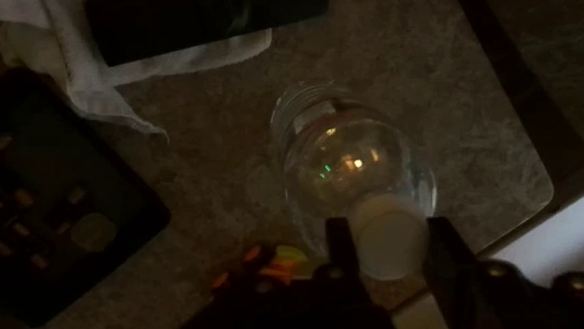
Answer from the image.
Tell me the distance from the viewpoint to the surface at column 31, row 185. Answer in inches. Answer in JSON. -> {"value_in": 17.7}
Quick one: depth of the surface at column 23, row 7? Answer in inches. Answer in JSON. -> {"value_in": 14.0}
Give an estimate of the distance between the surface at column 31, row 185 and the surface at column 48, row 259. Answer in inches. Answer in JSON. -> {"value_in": 2.9}
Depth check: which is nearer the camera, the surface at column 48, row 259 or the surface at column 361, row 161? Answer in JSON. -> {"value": "surface at column 361, row 161"}
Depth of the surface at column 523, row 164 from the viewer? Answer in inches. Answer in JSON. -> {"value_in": 20.0}
